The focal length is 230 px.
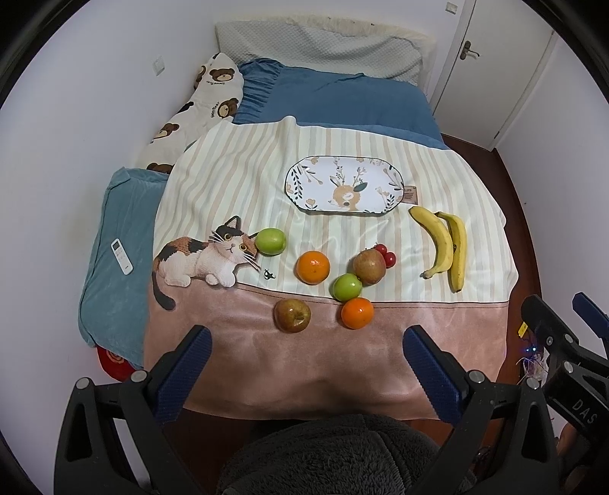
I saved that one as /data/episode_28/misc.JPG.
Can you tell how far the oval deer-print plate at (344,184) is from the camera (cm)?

51.6 centimetres

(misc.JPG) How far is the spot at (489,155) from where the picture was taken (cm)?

160.6 centimetres

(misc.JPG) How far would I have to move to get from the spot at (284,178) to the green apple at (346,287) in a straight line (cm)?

28.1 centimetres

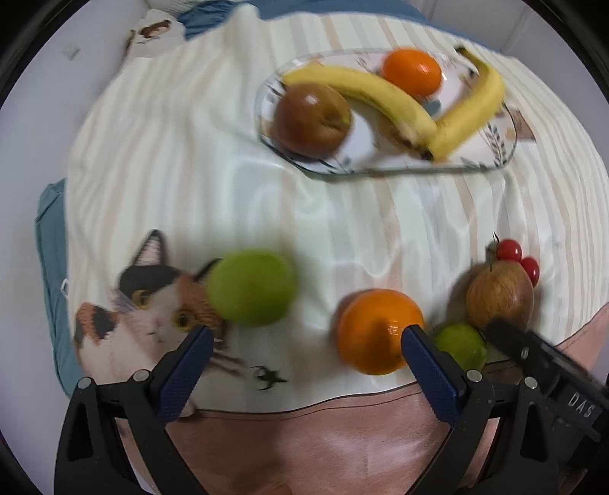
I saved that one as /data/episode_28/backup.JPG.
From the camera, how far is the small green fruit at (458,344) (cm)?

13.6 centimetres

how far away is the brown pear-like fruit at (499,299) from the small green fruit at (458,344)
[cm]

4.4 centimetres

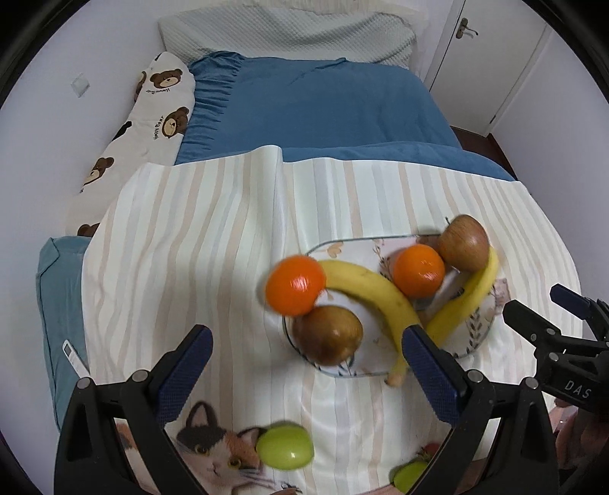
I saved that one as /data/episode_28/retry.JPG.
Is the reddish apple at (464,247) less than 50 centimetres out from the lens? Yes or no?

yes

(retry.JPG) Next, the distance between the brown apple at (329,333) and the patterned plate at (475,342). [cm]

18.9 centimetres

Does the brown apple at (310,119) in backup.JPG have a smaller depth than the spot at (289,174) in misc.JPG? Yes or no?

yes

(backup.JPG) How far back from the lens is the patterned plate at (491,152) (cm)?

15.4 centimetres

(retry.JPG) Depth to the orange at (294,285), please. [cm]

20.3 centimetres

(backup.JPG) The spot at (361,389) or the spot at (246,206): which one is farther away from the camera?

the spot at (246,206)

